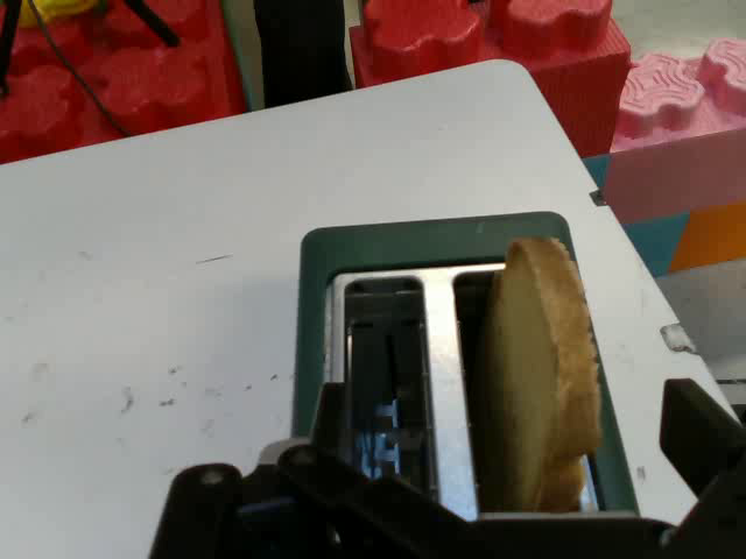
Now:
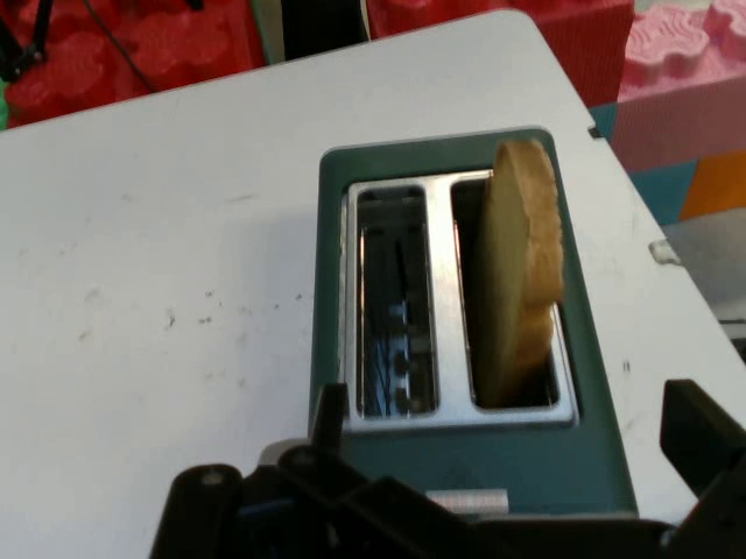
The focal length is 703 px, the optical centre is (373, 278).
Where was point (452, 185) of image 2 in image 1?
[455, 279]
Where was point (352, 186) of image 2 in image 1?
[339, 277]
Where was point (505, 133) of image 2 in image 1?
[512, 217]
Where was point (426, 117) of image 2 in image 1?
[416, 174]
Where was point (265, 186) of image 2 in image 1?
[239, 247]
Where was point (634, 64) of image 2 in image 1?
[628, 114]
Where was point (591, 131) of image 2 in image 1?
[593, 195]
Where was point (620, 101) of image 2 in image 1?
[613, 152]
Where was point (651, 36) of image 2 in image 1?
[644, 86]
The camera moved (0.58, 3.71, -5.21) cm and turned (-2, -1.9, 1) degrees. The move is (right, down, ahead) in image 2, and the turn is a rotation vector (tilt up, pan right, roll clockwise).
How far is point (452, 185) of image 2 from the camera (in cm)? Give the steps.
Same point in image 1: (455, 279)
Lens distortion: small
Corrected for the turn = (455, 279) rotated by (2, 1.9, -1) degrees = (479, 253)
Shift in y = 253 − 185 = 68 px
Pixels from centre = 253 − 278 = -25 px
Depth = (focal length × move down − pixels from centre × move ahead) / shift = (703 × 3.71 − (-25) × (-5.21)) / 68 = (2608.13 − 130.25) / 68 = 2477.88 / 68 = 36.4 cm
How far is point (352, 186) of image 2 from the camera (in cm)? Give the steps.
Same point in image 1: (339, 277)
Lens distortion: small
Corrected for the turn = (339, 277) rotated by (2, 1.9, -1) degrees = (362, 253)
Shift in y = 253 − 186 = 67 px
Pixels from centre = 253 − 278 = -25 px
Depth = (focal length × move down − pixels from centre × move ahead) / shift = (703 × 3.71 − (-25) × (-5.21)) / 67 = (2608.13 − 130.25) / 67 = 2477.88 / 67 = 37.0 cm
